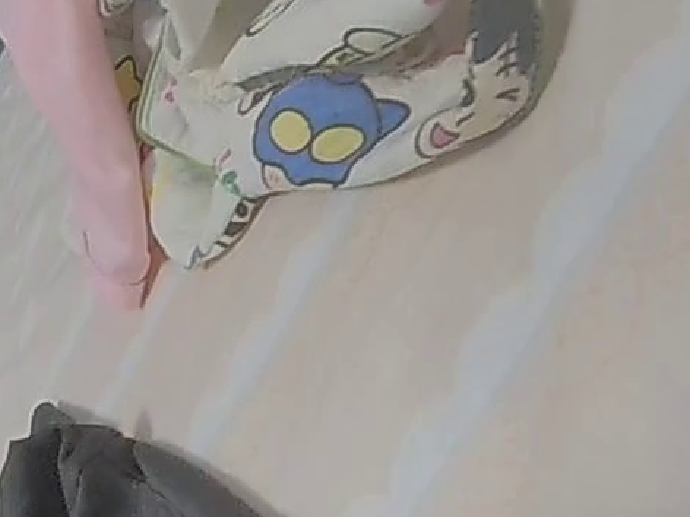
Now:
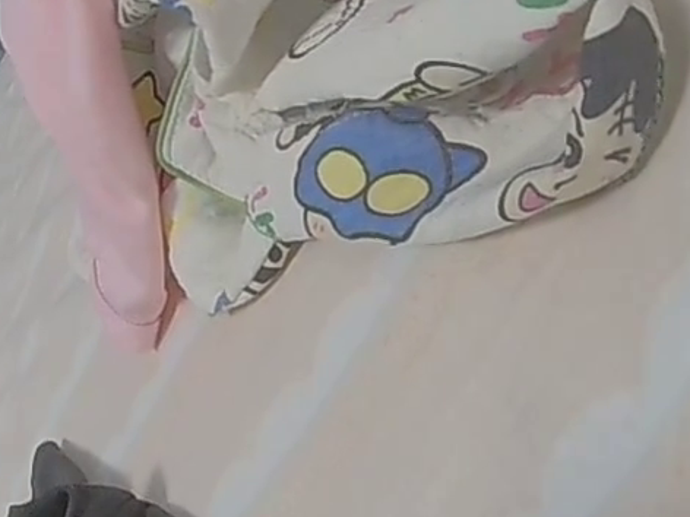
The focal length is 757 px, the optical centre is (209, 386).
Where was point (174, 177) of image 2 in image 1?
[153, 147]
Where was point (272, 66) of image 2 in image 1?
[232, 44]
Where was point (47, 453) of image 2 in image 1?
[44, 411]
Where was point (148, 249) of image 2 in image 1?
[131, 212]
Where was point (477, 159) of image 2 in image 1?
[402, 111]
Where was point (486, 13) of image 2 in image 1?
out of view
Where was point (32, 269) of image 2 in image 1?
[28, 253]
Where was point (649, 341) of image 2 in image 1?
[538, 243]
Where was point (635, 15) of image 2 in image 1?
out of view
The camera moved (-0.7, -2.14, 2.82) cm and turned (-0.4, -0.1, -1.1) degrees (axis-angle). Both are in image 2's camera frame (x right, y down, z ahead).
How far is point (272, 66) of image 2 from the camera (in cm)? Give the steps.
Same point in image 1: (232, 44)
Lens distortion: too large to triangulate
Depth by eye ≈ 18.7 cm
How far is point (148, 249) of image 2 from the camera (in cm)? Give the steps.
Same point in image 1: (131, 212)
Lens distortion: small
Without the rotation = (131, 212) rotated by (0.4, 0.1, 1.1) degrees = (136, 205)
Parallax in y = 205 − 249 = -44 px
Pixels from centre = 205 − 386 = -181 px
Depth = (focal length × move down − pixels from centre × move ahead) / parallax = (757 × (-2.14) − (-181) × 2.82) / (-44) = (-1619.98 − (-510.42)) / (-44) = -1109.56 / (-44) = 25.2 cm
